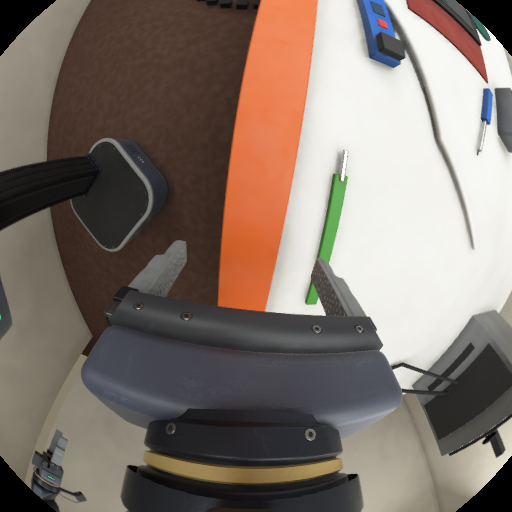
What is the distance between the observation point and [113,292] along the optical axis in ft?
4.109

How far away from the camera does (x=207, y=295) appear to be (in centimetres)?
124.8

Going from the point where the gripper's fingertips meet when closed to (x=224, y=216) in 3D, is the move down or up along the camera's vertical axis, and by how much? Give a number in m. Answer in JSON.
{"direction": "up", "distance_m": 0.041}

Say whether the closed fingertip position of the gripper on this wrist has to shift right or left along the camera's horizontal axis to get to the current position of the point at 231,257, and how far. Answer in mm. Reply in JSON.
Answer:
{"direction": "left", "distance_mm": 21}

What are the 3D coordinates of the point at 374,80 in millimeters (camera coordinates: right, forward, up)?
(136, 129, 201)

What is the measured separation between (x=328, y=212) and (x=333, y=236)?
0.029 meters

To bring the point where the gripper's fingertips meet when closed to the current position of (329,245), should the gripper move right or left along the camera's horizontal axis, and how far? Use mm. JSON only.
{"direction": "right", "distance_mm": 89}

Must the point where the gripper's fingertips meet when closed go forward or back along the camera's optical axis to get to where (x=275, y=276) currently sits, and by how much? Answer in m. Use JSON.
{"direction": "forward", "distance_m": 0.077}

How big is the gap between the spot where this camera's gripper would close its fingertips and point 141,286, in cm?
9.2

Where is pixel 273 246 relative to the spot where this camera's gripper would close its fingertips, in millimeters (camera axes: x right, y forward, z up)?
(22, 35, 13)

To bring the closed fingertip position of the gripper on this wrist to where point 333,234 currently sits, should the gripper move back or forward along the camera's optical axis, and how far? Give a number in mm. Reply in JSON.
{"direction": "forward", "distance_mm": 44}

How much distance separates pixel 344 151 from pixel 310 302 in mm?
190

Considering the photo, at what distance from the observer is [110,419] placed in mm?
783

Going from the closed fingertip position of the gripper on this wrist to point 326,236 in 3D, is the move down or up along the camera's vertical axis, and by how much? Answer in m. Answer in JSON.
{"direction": "up", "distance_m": 0.025}

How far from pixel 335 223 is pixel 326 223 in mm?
11

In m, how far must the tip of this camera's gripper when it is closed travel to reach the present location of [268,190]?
0.066

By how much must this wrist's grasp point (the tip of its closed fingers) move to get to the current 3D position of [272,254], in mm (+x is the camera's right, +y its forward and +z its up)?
(22, 39, 5)

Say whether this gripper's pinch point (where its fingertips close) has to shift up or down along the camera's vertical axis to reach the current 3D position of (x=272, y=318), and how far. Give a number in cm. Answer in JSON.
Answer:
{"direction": "down", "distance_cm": 2.1}

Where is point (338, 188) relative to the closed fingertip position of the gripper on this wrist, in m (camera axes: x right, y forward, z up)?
(0.091, 0.021, 0.074)

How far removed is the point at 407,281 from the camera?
0.826 feet
